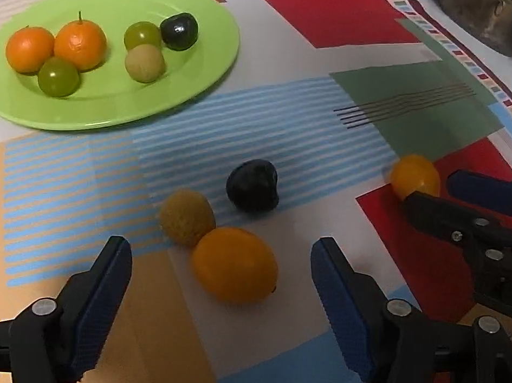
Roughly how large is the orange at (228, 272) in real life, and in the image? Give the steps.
Physical size ≈ 3.1 cm
Edges: (209, 292), (262, 240)
Apparent size = √((262 - 209)² + (292 - 240)²) = 74 px
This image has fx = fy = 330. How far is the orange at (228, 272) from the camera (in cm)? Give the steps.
Distance = focal length × physical size / apparent size = 330 × 3.1 / 74 = 13.8 cm
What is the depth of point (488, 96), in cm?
29.1
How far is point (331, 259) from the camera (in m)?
0.097
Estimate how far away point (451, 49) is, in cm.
34.8
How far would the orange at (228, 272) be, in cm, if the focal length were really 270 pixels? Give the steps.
Distance = focal length × physical size / apparent size = 270 × 3.1 / 74 = 11.3 cm
